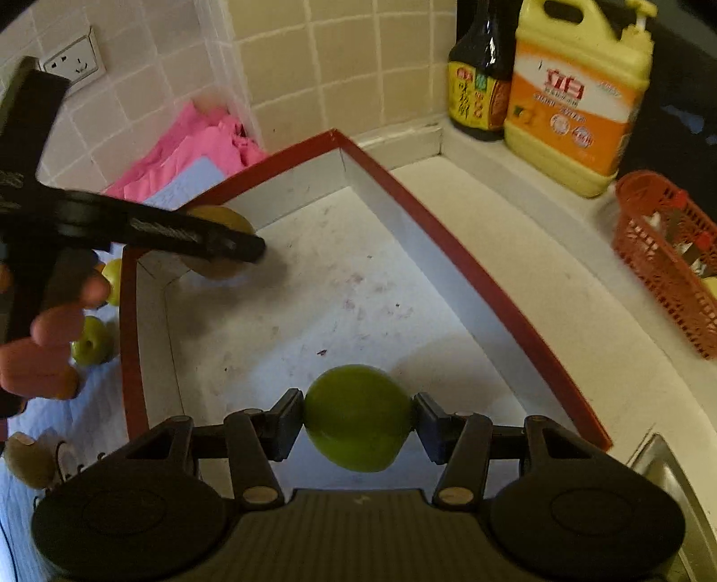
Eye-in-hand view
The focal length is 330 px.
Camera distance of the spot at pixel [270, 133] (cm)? The camera is 30.6 centimetres from the spot at pixel [270, 133].
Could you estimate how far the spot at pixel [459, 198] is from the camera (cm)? That's 36.9 centimetres.
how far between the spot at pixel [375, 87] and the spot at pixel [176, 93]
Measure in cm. Around 28.6 centimetres, point to point.
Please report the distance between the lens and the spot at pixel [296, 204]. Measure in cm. The depth is 30.1 centimetres.
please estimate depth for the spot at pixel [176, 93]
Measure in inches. It's about 13.6 inches away.
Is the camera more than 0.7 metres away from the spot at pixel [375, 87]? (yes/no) no
